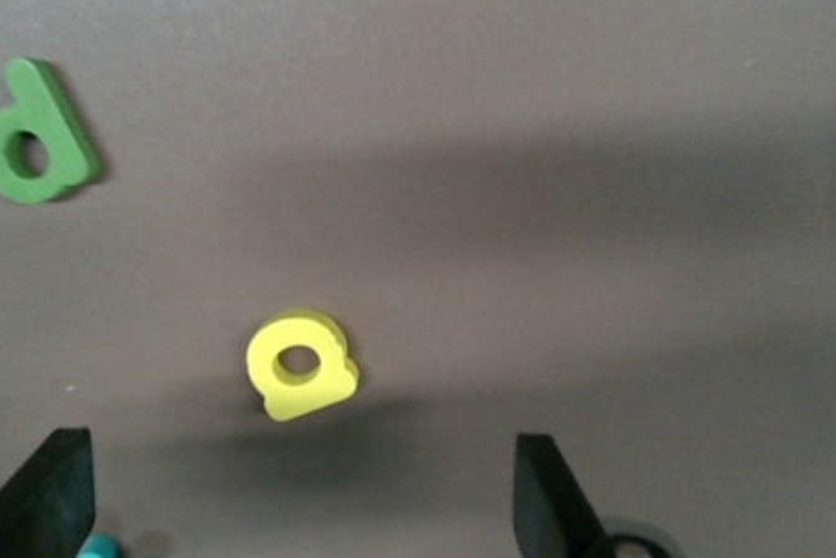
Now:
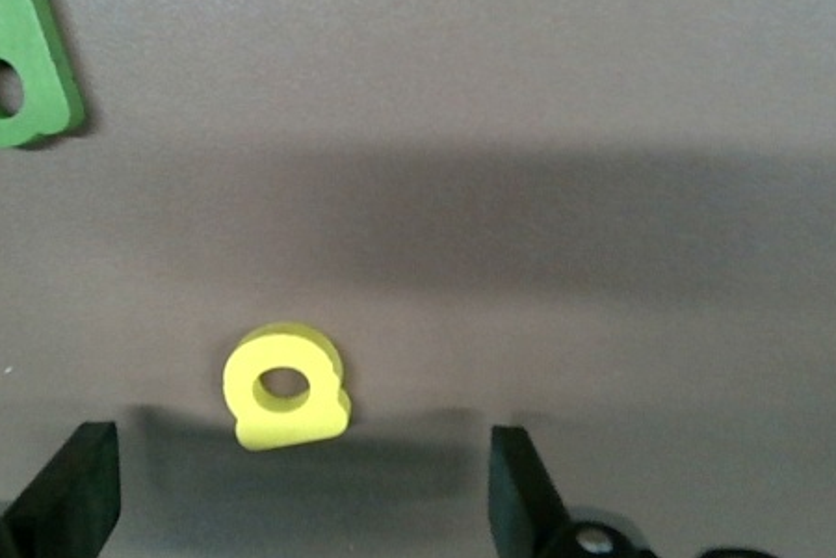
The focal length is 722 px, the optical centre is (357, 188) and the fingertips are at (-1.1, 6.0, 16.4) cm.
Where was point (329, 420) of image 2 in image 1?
[340, 386]
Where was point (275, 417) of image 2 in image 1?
[294, 389]
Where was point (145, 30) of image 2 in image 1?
[137, 88]
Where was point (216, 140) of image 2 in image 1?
[210, 167]
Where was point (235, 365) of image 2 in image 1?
[255, 348]
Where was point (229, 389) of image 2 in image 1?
[252, 370]
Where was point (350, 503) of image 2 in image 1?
[369, 455]
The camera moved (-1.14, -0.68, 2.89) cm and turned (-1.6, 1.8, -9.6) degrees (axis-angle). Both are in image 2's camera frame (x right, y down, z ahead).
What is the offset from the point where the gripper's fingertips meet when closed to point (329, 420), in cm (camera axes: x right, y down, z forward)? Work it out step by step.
In image 1: (340, 386)
Lens distortion: small
Corrected for the turn = (340, 386) rotated by (1.6, -1.8, 9.6) degrees = (287, 357)
Parallax in y = 357 - 420 = -63 px
Pixels from centre = 357 - 188 = 169 px
Depth = (focal length * move down - pixels from centre * move ahead) / parallax = (722 * (-0.68) - 169 * 2.89) / (-63) = (-490.96 - 488.41) / (-63) = -979.37 / (-63) = 15.5 cm
Right of the camera = (x - centre x) * depth / focal length = (329 - 357) * 15.5 / 722 = -0.6 cm
Down from the camera = (y - centre y) * depth / focal length = (420 - 188) * 15.5 / 722 = 5.0 cm
From the fingertips = (right, down, depth) - fingertips = (-0.6, 5.0, 15.5) - (-1.1, 6.0, 16.4) = (0.5, -1.0, -0.9) cm
Between the fingers? maybe
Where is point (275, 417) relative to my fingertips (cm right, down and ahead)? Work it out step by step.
In image 1: (294, 389)
Lens distortion: small
Corrected for the turn = (294, 389) rotated by (1.6, -1.8, 9.6) degrees = (241, 353)
Parallax in y = 353 - 417 = -64 px
Pixels from centre = 353 - 188 = 165 px
Depth = (focal length * move down - pixels from centre * move ahead) / parallax = (722 * (-0.68) - 165 * 2.89) / (-64) = (-490.96 - 476.85) / (-64) = -967.81 / (-64) = 15.1 cm
Right of the camera = (x - centre x) * depth / focal length = (275 - 357) * 15.1 / 722 = -1.7 cm
Down from the camera = (y - centre y) * depth / focal length = (417 - 188) * 15.1 / 722 = 4.8 cm
From the fingertips = (right, down, depth) - fingertips = (-1.7, 4.8, 15.1) - (-1.1, 6.0, 16.4) = (-0.6, -1.2, -1.3) cm
Between the fingers? maybe
